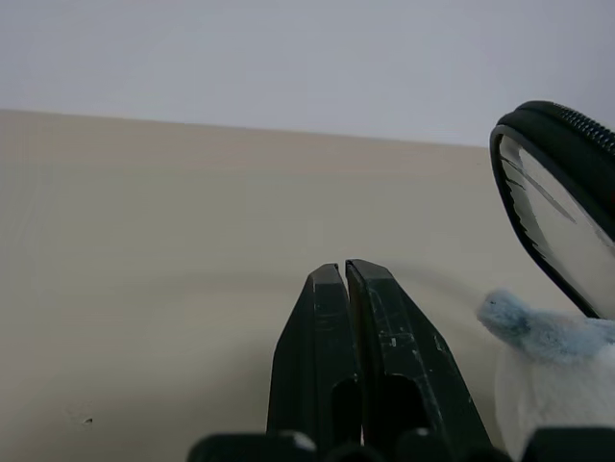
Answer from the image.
(1) Is it the case that the spot at (411, 315) lies farther from the camera than the spot at (528, 358)? (yes/no)
Solution: No.
(2) How far is the spot at (528, 358) away from the grey-blue puff located at (538, 337)? Tell me briefly.
Solution: Around 0.7 centimetres, point to point.
(3) ok so the spot at (403, 338) and the spot at (536, 109), which one is further away from the camera in this shot
Tell me briefly.
Solution: Probably the spot at (536, 109).
(4) What depth does the camera see the grey-blue puff located at (538, 337) at? Tell me briefly.
Solution: Roughly 10.8 centimetres.
(5) If you measured straight from the spot at (403, 338) to the spot at (536, 109) with a ruler, what would you get? Answer in a sentence.
Solution: My estimate is 8.2 centimetres.
(6) I'd like to know how much farther the spot at (513, 298) is than the spot at (278, 362) from where the camera is. Tell me briefly.
Solution: Around 5.1 centimetres, I think.
